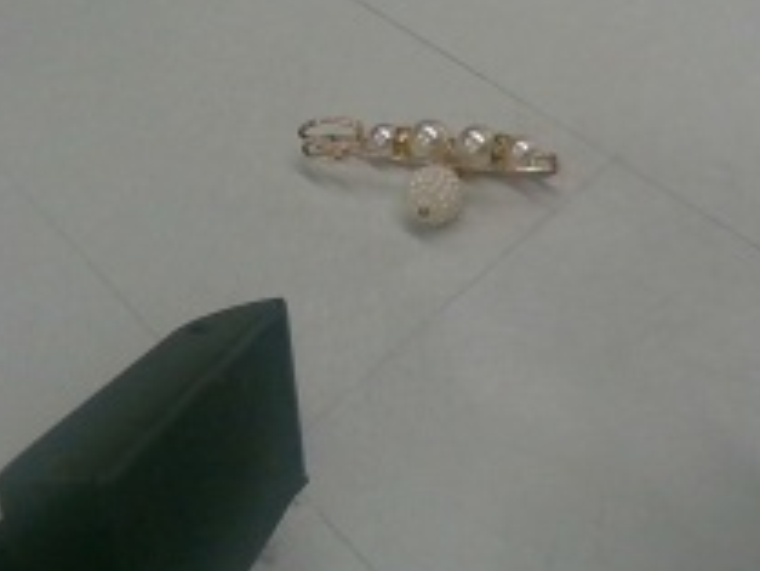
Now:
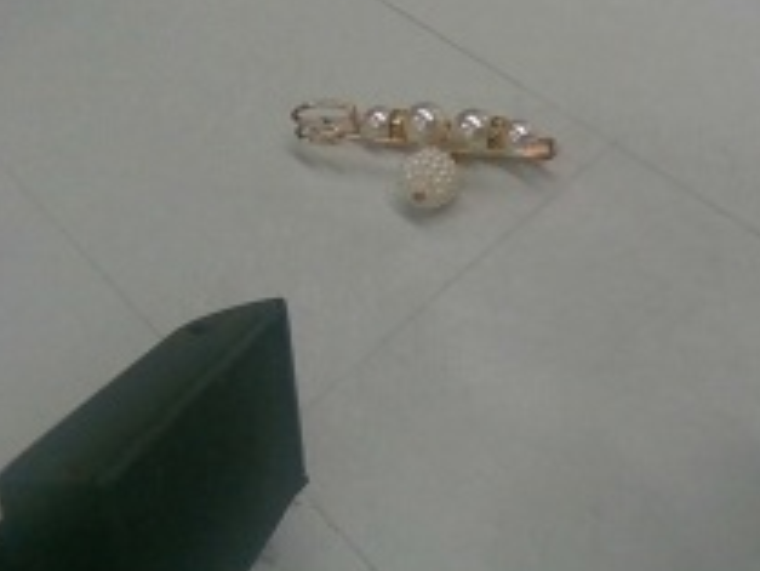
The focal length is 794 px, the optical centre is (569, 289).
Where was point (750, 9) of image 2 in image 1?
[749, 25]
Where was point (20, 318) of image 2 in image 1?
[32, 332]
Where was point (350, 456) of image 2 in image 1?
[357, 468]
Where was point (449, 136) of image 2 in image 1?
[453, 152]
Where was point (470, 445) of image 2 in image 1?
[475, 456]
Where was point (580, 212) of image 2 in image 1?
[581, 226]
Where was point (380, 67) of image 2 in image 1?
[384, 84]
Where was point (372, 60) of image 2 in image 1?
[377, 77]
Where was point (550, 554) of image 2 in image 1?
[554, 564]
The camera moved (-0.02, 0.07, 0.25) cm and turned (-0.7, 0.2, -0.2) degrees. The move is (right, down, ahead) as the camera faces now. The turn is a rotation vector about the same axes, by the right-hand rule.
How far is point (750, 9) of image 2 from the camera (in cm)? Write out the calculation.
Same point in image 1: (749, 25)
Lens distortion: small
Corrected for the turn = (749, 25) rotated by (0.7, -0.2, 0.2) degrees = (748, 15)
Shift in y = 15 - 9 = 6 px, too small to triangulate
Estimated depth ≈ 19.5 cm
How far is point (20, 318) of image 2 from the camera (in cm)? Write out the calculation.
Same point in image 1: (32, 332)
Lens distortion: small
Corrected for the turn = (32, 332) rotated by (0.7, -0.2, 0.2) degrees = (28, 320)
Shift in x = 28 - 20 = 8 px, too small to triangulate
Estimated depth ≈ 15.2 cm
